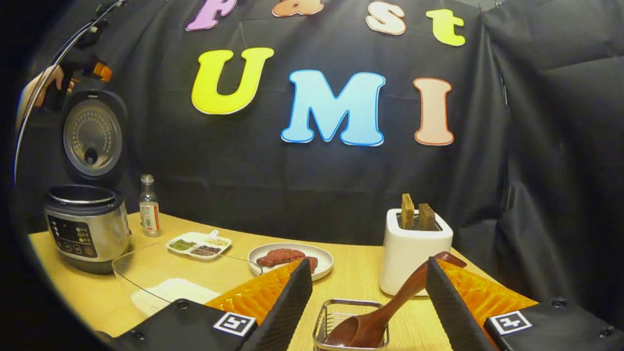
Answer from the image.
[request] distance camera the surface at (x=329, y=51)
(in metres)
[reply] 0.800 metres.
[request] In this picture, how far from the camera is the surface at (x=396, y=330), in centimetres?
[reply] 28.3 centimetres.
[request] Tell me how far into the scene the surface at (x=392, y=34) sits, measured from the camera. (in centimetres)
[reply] 79.7 centimetres.
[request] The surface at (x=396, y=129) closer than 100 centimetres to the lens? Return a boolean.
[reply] True
